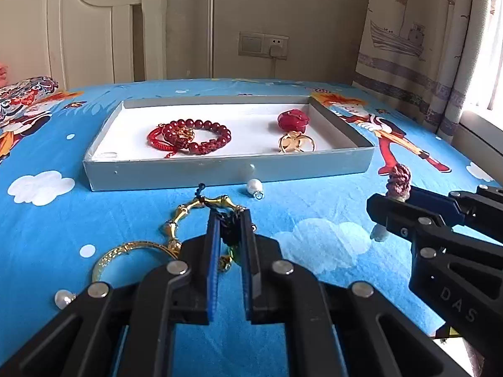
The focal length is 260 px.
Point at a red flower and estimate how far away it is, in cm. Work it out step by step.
Location: (293, 121)
Opposite edges: (277, 119), (309, 121)
Span in pixels = sqrt((309 - 277)^2 + (121 - 119)^2) = 32 px
Actual span ≈ 4.2 cm
Distance from the camera = focal length * actual span / span in pixels = 260 * 4.2 / 32 = 34.1 cm
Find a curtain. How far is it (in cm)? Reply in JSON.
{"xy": [419, 6], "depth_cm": 45.3}
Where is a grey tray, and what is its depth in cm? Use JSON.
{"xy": [190, 171], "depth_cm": 22.0}
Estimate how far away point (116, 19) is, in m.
0.765
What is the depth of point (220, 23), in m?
0.820
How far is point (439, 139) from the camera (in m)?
0.366
